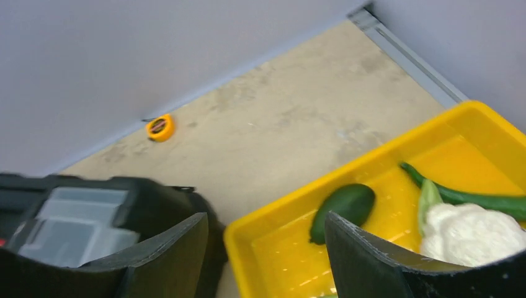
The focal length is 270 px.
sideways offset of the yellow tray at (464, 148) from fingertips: Right: 0.28 metres.
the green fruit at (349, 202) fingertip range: 0.21 metres.
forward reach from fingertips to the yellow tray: 0.19 metres.
